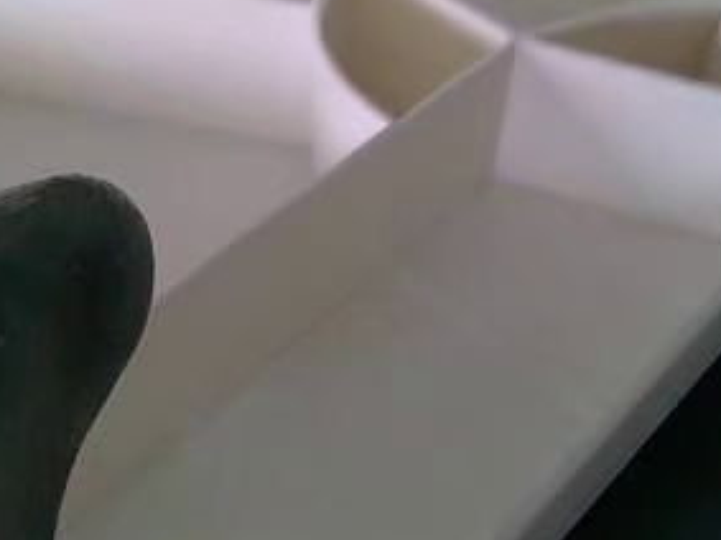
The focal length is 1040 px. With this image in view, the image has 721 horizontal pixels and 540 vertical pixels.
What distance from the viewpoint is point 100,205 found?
3.99 inches

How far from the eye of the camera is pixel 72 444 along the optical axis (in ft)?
0.29

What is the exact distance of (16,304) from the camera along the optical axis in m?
0.08

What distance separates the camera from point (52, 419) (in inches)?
3.21

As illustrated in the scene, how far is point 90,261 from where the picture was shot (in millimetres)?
95

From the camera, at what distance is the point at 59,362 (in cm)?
8.2
